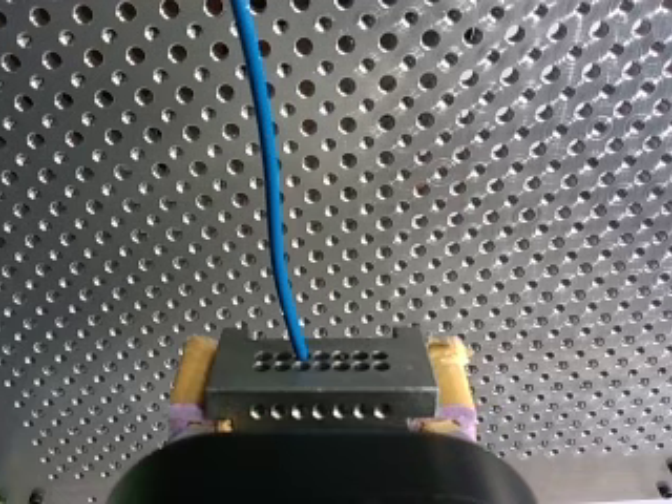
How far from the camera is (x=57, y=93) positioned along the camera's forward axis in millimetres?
309

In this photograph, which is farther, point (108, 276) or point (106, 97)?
point (108, 276)

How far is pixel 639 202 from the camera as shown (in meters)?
0.353

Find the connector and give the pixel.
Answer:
(320, 397)

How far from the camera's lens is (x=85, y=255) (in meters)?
0.360

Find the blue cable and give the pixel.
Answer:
(271, 179)

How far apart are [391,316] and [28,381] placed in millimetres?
243

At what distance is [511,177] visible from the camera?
343 millimetres

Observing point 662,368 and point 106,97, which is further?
point 662,368

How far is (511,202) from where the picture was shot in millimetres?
357

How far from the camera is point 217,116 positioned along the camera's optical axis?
0.318 m

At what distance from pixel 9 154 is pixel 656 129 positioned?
33.1 centimetres

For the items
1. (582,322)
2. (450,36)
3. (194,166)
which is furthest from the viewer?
(582,322)

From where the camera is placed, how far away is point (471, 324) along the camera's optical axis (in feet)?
1.324

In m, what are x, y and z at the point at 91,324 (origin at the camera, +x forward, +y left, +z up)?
(0.389, 0.152, -0.045)

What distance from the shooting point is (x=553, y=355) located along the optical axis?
1.386 feet

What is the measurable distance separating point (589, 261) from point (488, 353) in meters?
0.089

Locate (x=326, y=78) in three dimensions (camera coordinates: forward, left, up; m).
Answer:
(0.310, 0.005, 0.084)

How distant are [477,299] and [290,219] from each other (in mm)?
131
